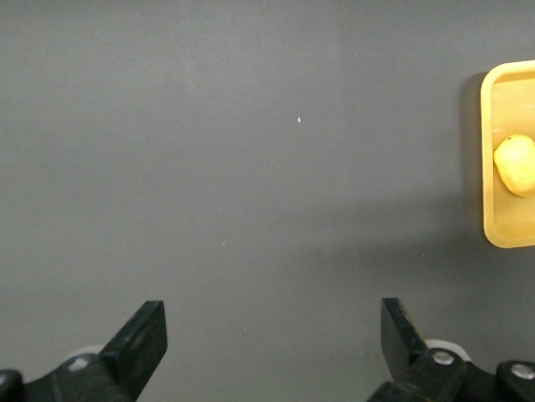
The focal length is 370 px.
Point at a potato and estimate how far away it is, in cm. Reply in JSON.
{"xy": [518, 158], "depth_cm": 50.6}
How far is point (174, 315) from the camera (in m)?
0.589
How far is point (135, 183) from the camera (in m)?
0.552
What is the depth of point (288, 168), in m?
0.548
